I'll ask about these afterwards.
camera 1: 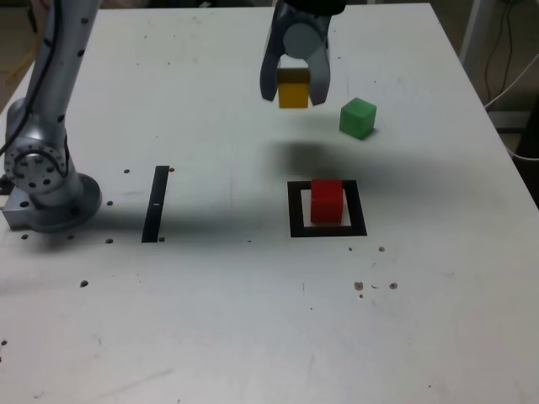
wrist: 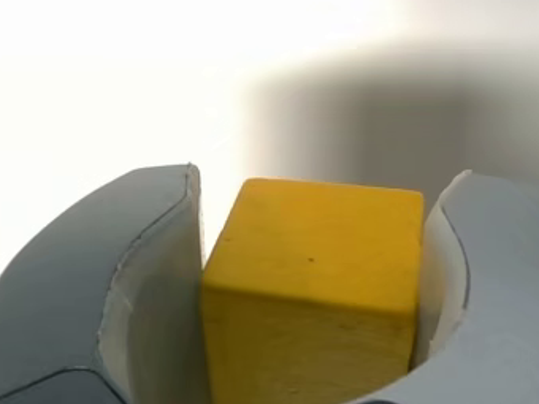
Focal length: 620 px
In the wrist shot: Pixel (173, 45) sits 8.7 inches from the camera.
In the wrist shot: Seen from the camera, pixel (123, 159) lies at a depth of 9.9 inches.
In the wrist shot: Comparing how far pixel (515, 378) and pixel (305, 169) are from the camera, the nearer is pixel (515, 378).
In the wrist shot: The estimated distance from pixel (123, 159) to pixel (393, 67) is 4.4 inches.
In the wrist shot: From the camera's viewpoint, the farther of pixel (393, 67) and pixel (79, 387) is pixel (393, 67).
